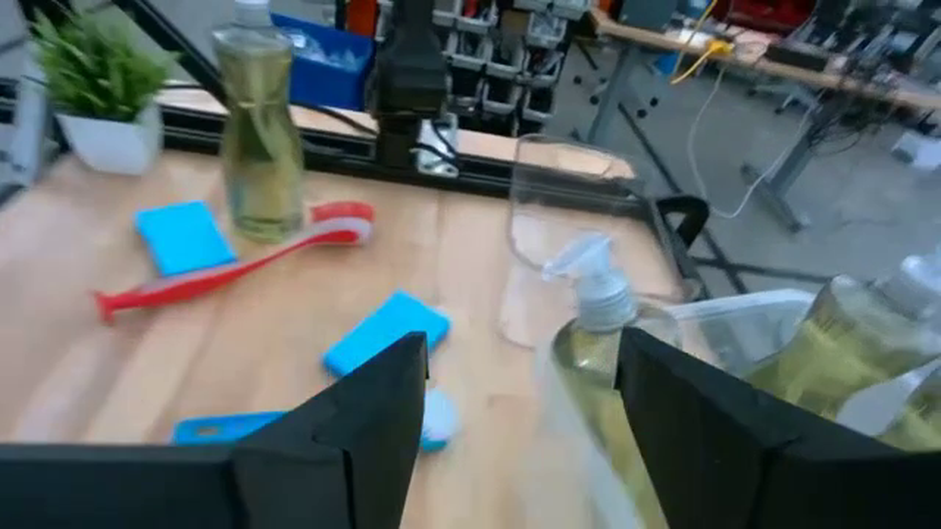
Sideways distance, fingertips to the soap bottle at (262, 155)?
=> Left 20.7 cm
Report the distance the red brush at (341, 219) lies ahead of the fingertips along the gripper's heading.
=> 38.7 cm
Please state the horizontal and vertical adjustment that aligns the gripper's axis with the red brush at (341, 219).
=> Left 14.9 cm, down 7.3 cm
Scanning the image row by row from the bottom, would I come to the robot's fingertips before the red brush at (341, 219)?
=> Yes
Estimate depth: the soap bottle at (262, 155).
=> 43.9 cm
